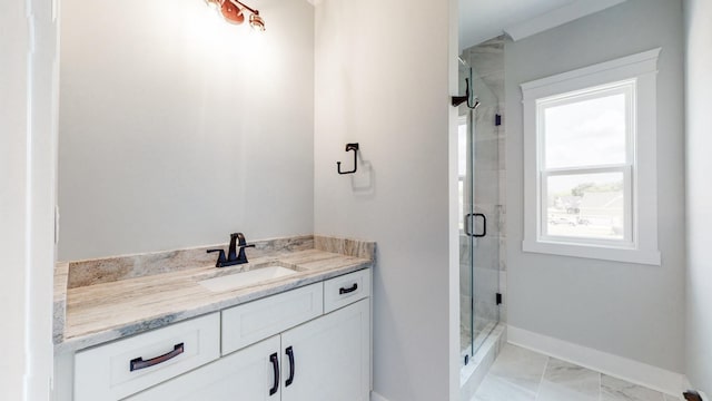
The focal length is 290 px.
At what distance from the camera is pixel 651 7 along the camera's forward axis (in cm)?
196

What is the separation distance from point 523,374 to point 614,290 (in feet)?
2.99

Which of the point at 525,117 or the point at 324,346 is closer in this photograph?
the point at 324,346

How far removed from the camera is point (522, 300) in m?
2.52

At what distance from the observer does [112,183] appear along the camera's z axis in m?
1.31

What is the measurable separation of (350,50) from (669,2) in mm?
2112

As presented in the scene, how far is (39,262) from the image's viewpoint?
0.89ft

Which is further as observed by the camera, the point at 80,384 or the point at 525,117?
the point at 525,117

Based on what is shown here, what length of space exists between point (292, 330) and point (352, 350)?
0.46 meters

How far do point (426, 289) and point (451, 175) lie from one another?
0.62 meters

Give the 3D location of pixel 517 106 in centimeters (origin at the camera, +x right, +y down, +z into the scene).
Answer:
(143, -83, 254)

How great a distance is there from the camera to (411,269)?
5.32 ft

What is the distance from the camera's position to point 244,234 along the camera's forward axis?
177 centimetres

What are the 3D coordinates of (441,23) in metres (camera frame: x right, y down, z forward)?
(0.44, -0.91, 1.49)

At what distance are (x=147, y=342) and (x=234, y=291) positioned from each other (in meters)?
0.31

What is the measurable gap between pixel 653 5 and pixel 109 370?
11.4ft

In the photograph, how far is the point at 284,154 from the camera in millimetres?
1966

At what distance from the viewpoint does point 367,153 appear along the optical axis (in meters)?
1.82

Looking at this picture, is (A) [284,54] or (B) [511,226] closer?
(A) [284,54]

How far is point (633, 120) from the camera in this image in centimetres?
205

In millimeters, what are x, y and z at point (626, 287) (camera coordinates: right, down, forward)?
(1940, 625, 2061)

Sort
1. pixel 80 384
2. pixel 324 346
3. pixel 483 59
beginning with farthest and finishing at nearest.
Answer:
pixel 483 59, pixel 324 346, pixel 80 384

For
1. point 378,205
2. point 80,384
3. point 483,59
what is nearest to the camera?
point 80,384
